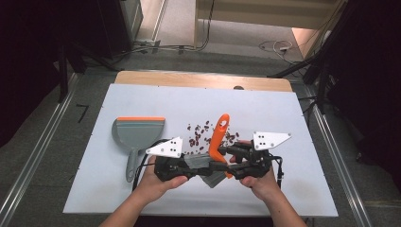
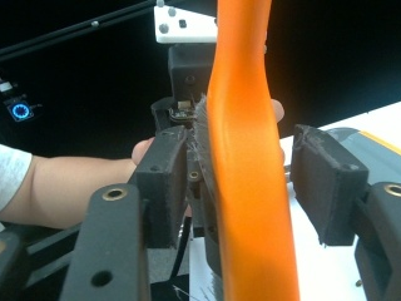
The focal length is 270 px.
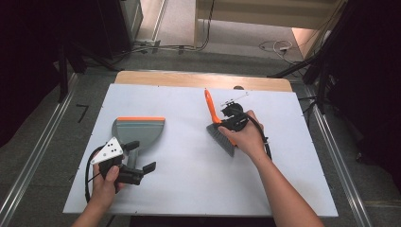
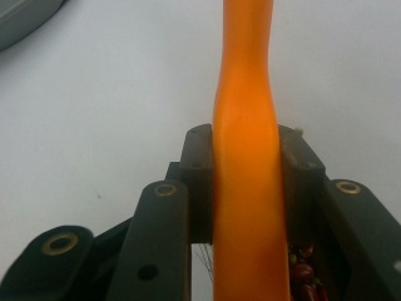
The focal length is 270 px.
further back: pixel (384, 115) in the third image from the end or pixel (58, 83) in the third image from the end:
Pixel (58, 83) in the third image from the end
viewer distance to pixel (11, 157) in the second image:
36.9 cm
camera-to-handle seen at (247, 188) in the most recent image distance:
7.2 cm
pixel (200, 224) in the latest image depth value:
7.4 cm
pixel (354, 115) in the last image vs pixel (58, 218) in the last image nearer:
Pixel (354, 115) in the last image
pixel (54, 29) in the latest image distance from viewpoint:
21.2 cm
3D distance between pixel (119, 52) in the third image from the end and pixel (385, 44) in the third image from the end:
102.3 cm
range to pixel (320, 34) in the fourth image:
16.2 cm
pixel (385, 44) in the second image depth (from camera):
100.4 cm
